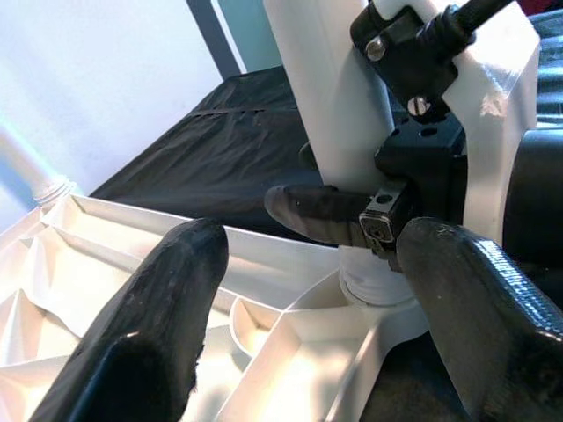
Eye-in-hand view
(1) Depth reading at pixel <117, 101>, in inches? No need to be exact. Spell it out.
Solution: twenty-two inches
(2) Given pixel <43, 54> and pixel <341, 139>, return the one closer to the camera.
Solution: pixel <341, 139>
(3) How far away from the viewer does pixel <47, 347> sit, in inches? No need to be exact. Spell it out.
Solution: eleven inches
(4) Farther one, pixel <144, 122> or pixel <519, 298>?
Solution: pixel <144, 122>
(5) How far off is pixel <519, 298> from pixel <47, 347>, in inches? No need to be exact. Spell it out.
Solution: thirteen inches
